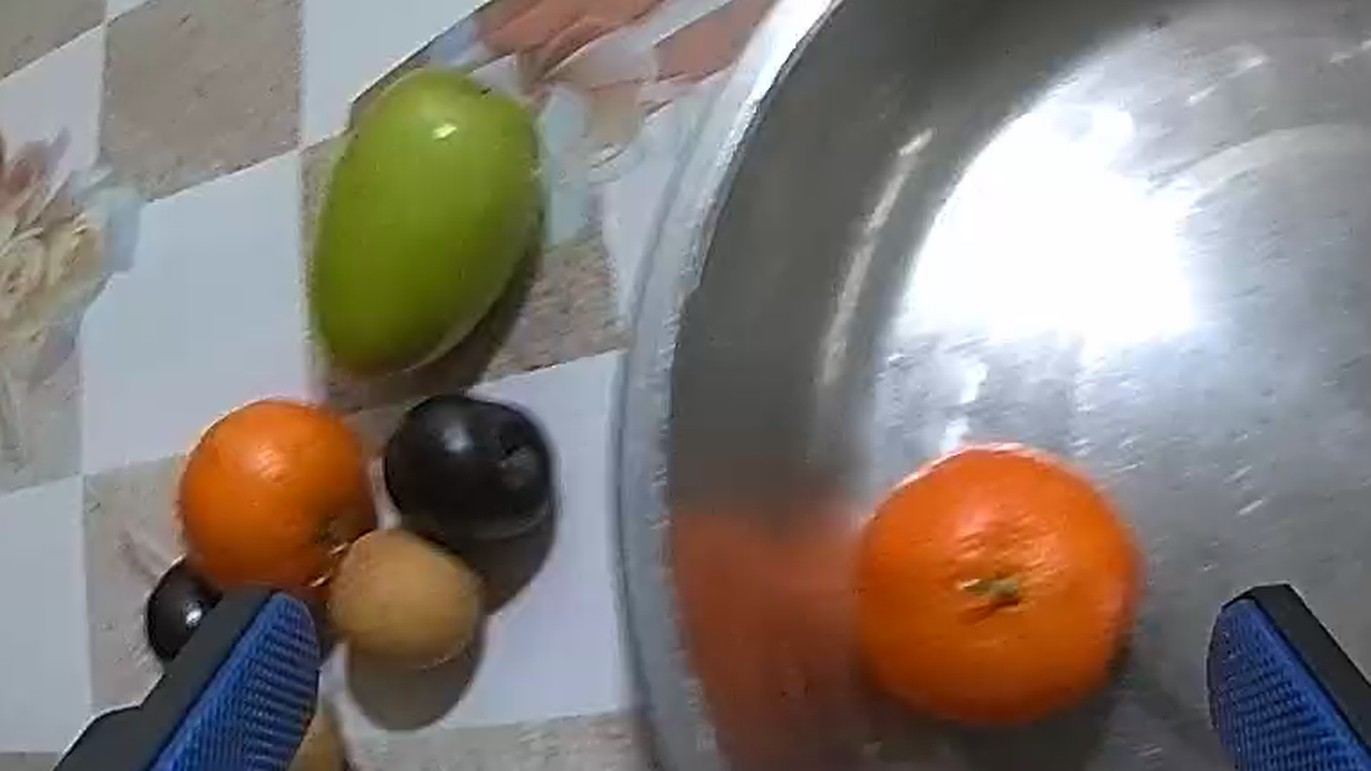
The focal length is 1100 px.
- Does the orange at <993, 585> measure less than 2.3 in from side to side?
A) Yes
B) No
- A
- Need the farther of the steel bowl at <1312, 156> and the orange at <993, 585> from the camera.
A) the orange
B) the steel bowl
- B
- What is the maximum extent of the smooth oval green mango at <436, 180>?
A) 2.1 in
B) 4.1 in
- A
